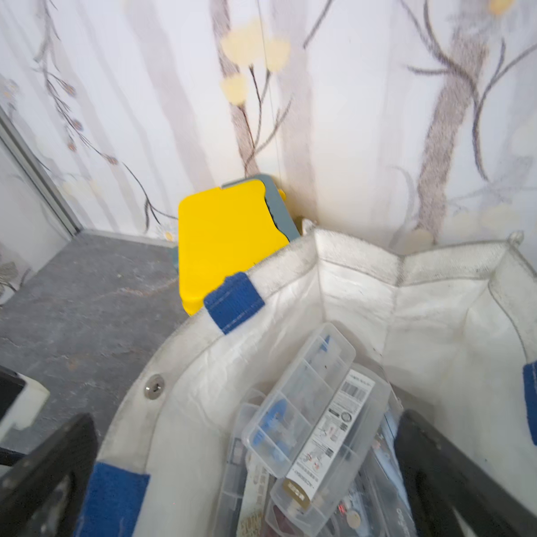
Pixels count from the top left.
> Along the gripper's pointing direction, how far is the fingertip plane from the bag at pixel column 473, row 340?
10.8 cm
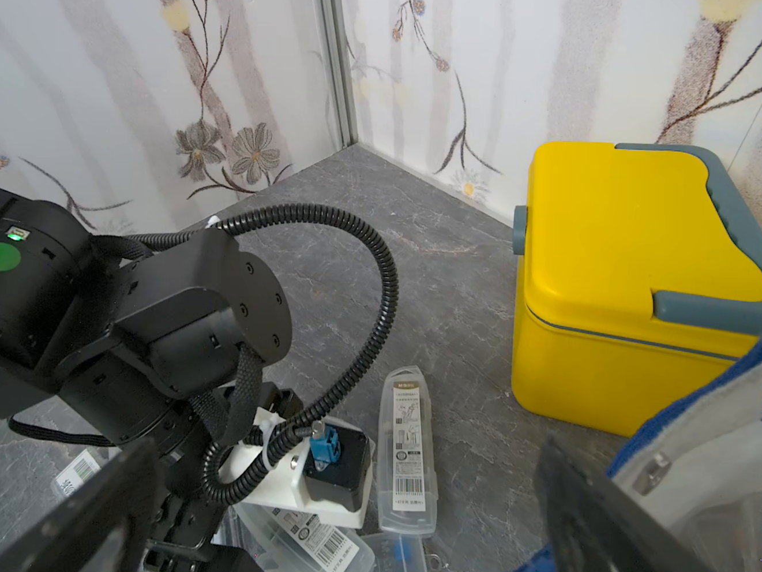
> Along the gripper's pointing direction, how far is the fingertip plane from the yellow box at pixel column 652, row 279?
17.1 cm
